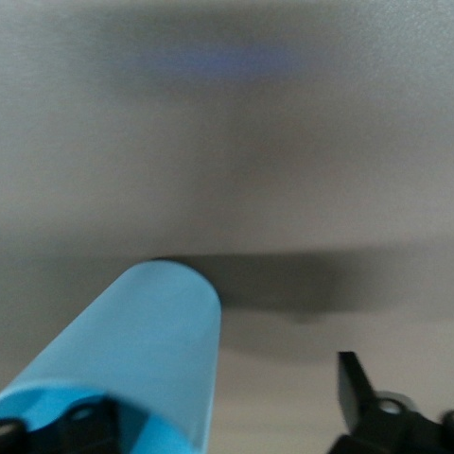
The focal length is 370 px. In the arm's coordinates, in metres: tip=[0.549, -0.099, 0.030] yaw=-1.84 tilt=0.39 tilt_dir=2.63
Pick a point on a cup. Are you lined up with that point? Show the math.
Cup: at (148, 341)
Spot straight below the gripper: (257, 307)
Offset right in the image ~ -0.033 m
Offset up in the image ~ 0.030 m, ignoring height (the point only appears below the landing spot because of the viewpoint)
Image right, in the arm's axes = (cos(yaw), sin(yaw)) = (cos(-1.84), sin(-1.84)) = (-0.266, -0.964)
Image up, in the arm's axes = (-sin(yaw), cos(yaw)) = (0.964, -0.266)
Move = offset right * image right + offset up * image up = -0.033 * (-0.266, -0.964) + 0.030 * (0.964, -0.266) = (0.038, 0.024) m
New position = tip + move = (0.549, -0.099) + (0.038, 0.024) = (0.587, -0.075) m
Length of the move = sqrt(0.038**2 + 0.024**2) = 0.045 m
Lined up (within 0.02 m)? 0.045 >= 0.02, so no
